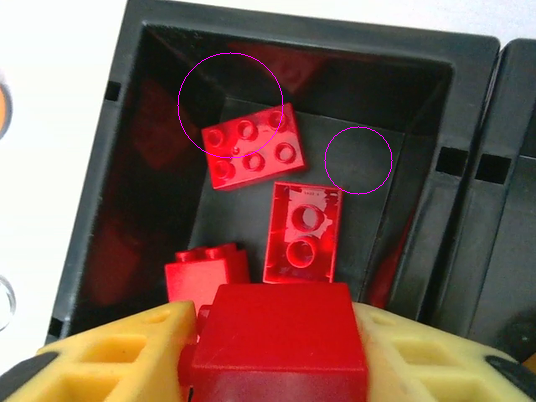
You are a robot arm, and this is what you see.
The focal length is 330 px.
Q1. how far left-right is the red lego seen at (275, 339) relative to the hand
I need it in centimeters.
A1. 0.1 cm to the right

